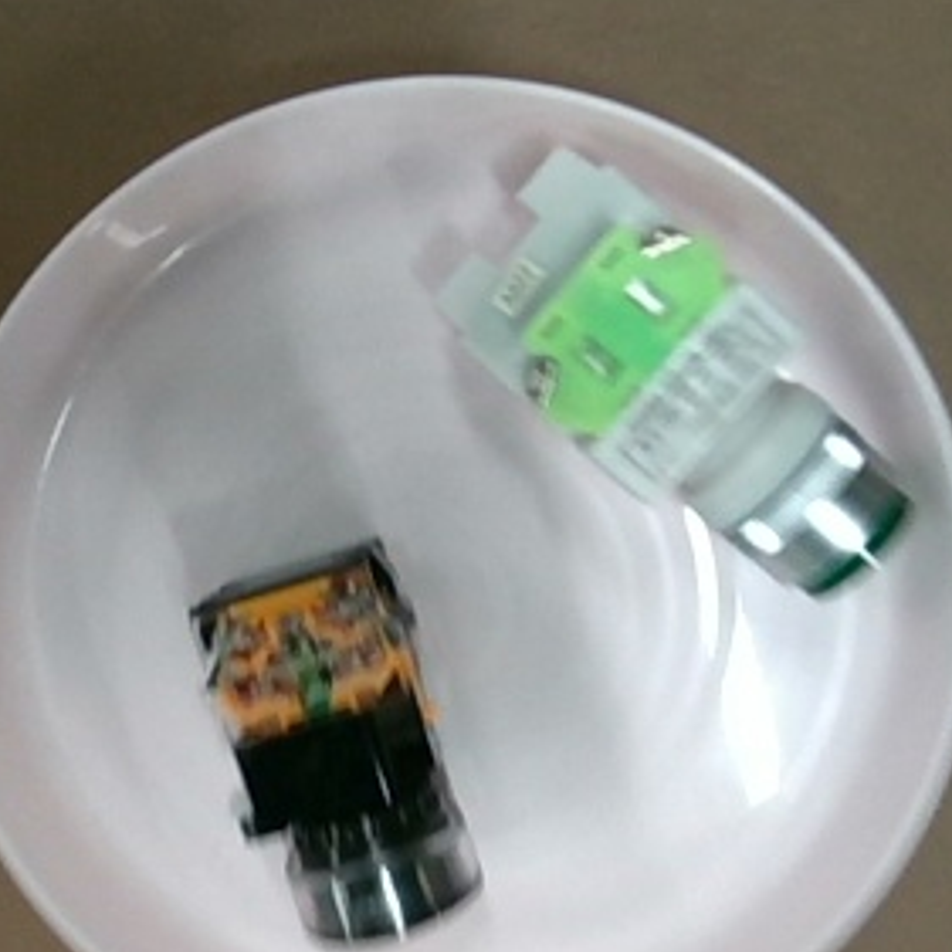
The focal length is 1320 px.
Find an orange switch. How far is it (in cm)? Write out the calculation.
Pixel: (330, 730)
Edge pixels: (290, 574), (382, 935)
Size in pixels = √((382 - 290)² + (935 - 574)²) = 373 px
Actual size ≈ 6.4 cm
Depth = focal length · actual size / size in pixels = 1320 · 6.4 / 373 = 22.6 cm
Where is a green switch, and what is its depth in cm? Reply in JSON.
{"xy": [679, 387], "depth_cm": 20.4}
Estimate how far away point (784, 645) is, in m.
0.239
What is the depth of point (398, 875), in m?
0.227
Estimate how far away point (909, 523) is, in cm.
21.2
